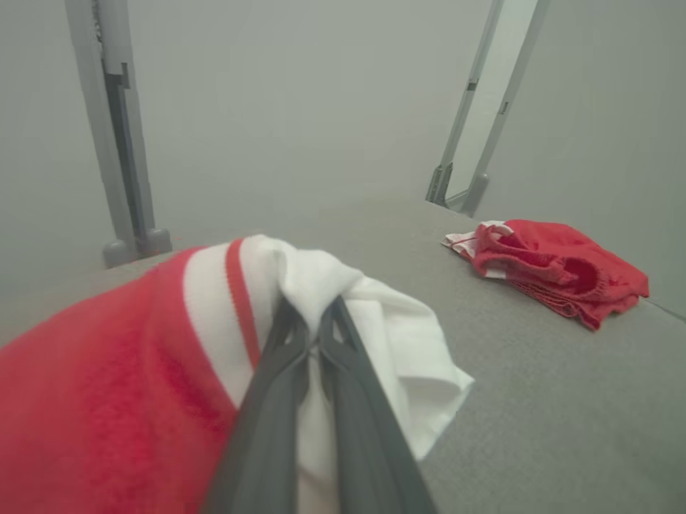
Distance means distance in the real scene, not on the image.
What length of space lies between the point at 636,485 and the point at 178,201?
2.211 ft

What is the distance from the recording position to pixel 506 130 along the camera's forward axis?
3.466 feet

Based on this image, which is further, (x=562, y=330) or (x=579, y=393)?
(x=562, y=330)

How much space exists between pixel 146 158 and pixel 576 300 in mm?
609

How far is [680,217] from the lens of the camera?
823 mm

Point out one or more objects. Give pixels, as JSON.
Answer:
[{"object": "white cloth", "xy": [361, 300]}]

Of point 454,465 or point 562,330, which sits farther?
point 562,330

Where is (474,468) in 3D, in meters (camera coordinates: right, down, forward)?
(0.075, 0.121, 0.197)

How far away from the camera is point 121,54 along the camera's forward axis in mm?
461

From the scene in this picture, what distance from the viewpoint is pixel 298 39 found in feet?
2.111

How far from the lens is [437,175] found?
48.86 inches

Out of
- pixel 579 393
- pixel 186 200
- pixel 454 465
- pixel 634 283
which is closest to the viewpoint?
pixel 454 465

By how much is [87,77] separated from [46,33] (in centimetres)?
6.2

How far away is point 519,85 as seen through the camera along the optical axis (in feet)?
3.296

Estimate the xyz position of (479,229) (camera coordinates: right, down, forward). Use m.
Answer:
(0.148, -0.029, 0.392)

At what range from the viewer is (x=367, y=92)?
0.833 meters

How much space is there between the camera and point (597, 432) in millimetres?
235

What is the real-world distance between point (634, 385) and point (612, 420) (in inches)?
2.12
